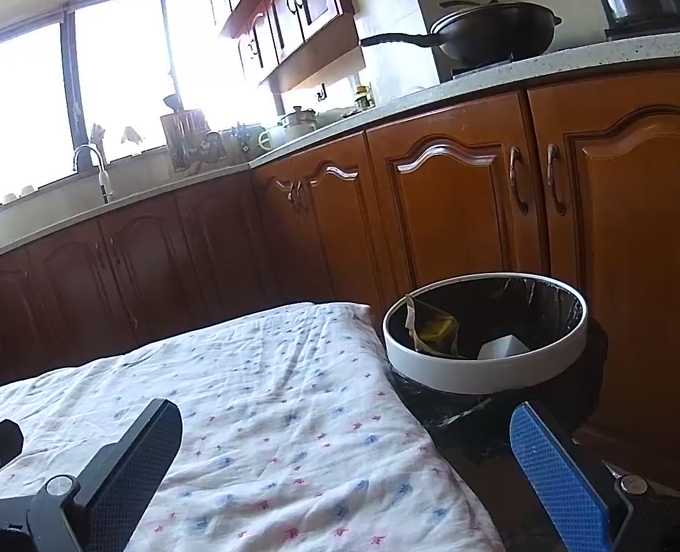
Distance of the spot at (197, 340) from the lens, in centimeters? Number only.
50.7
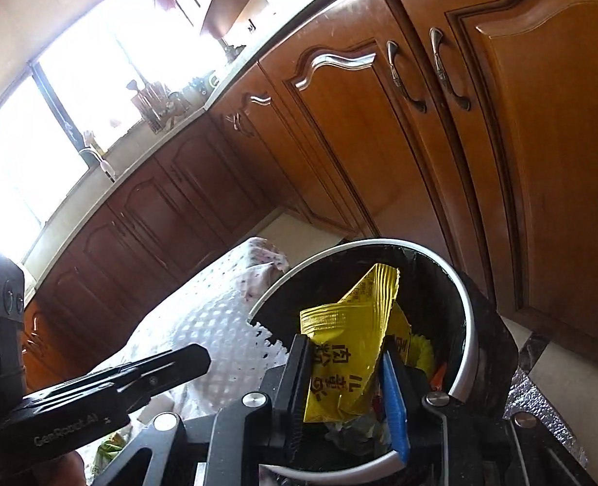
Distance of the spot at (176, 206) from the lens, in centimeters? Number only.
148.7
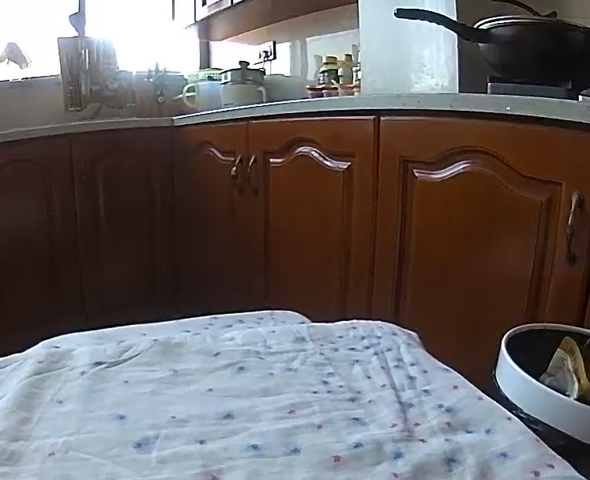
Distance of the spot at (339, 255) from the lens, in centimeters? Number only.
108.2
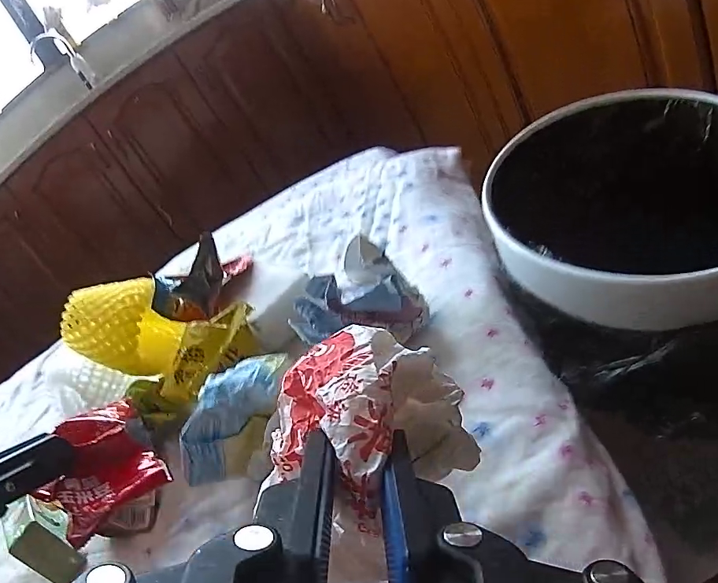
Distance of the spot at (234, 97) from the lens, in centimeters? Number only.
146.0
